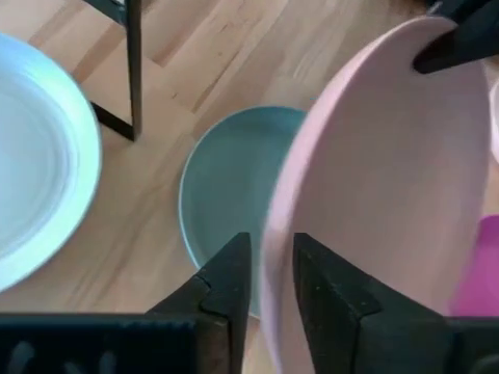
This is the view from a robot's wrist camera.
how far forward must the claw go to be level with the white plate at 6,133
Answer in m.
0.147 metres ahead.
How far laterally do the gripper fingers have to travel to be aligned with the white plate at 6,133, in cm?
Something like 18.5 centimetres to the left.
